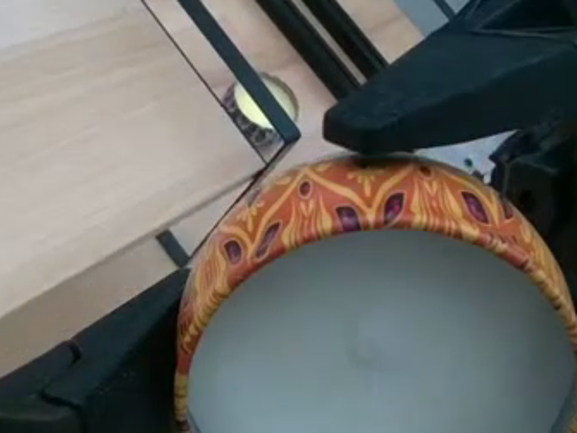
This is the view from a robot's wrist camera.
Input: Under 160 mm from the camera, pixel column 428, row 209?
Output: Yes
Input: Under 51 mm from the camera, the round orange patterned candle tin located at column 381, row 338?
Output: No
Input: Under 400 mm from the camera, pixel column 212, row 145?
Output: Yes
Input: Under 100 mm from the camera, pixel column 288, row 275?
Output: Yes
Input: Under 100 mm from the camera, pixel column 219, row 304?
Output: Yes
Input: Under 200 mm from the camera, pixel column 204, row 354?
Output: Yes
